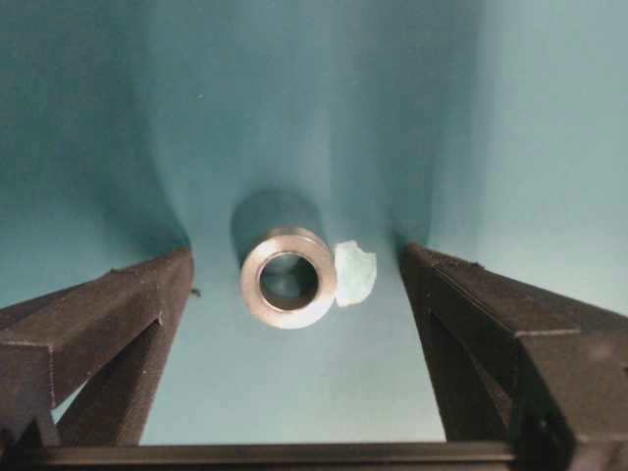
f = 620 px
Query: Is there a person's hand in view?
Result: No, there isn't.
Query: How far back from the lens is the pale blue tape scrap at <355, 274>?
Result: About 17.0 centimeters from the camera.
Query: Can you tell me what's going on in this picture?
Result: Two dark gripper fingers are on either side of a small copper-coloured metal ring, which sits beside a pale scrap on a blue-green surface.
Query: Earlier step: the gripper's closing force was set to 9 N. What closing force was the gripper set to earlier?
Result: It was set to 9 N.
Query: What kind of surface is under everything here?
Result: It's a smooth, plain blue-green surface.
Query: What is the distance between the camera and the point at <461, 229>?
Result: That's 16.8 centimeters.
